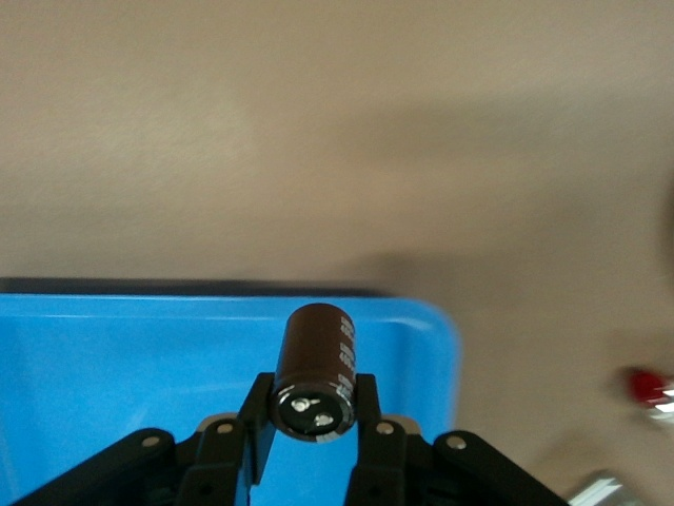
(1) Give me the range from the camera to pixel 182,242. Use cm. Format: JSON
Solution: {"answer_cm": 25.1}
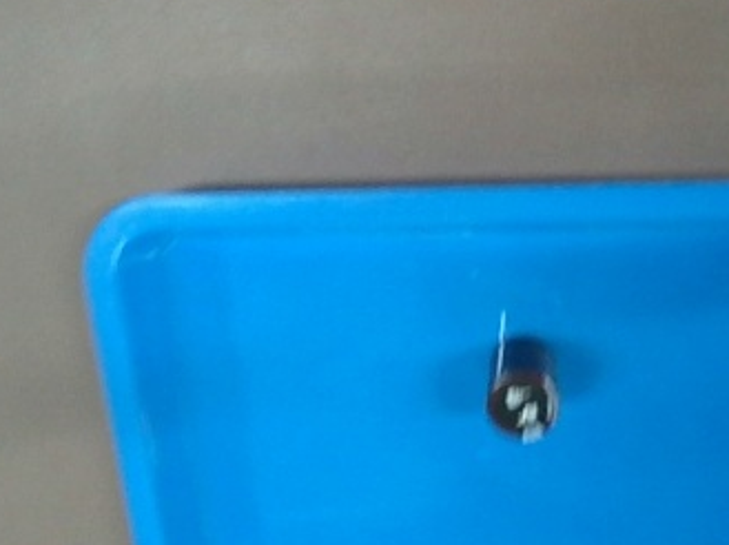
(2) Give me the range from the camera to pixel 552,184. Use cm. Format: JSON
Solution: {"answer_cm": 36.5}
